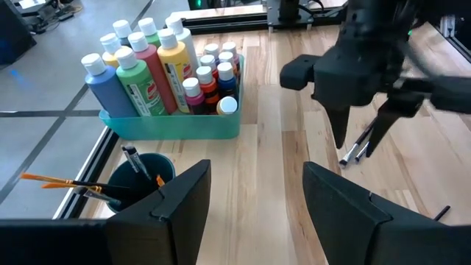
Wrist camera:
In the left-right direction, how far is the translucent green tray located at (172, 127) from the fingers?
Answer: That's 12.6 centimetres to the left.
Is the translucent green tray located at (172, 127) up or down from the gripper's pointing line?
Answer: It's down in the gripper's frame.
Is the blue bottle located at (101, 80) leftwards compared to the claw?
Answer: yep
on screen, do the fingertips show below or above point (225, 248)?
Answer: The fingertips appear above point (225, 248) in the image.
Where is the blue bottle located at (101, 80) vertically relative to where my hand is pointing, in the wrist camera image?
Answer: A correction of 0.9 centimetres up.
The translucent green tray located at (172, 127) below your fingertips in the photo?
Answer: Nope.
